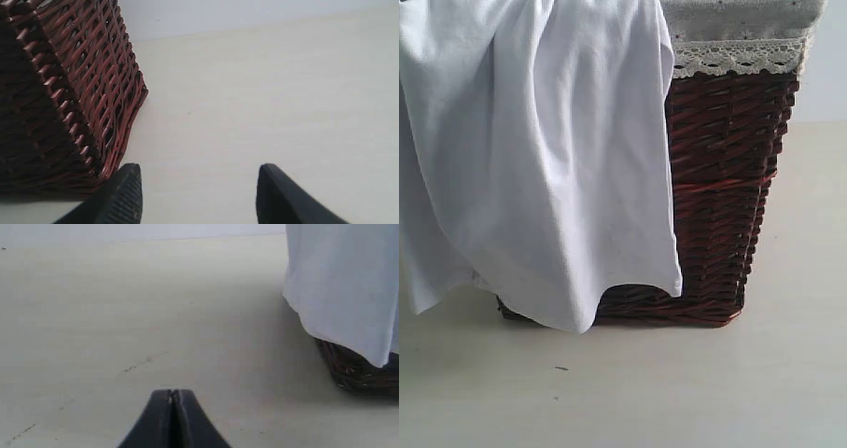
Question: Lateral offset direction of the T-shirt seen at x=346, y=261 relative to the TCP: left or right?
Answer: right

Question: how much further does the gripper need to advance to be level with the T-shirt seen at x=346, y=261
Answer: About 0.164 m, forward only.

Question: I'm the arm. In my wrist camera, how far is the T-shirt seen at x=346, y=261 above or below where I'm pointing?
Answer: Jog 0.022 m up.

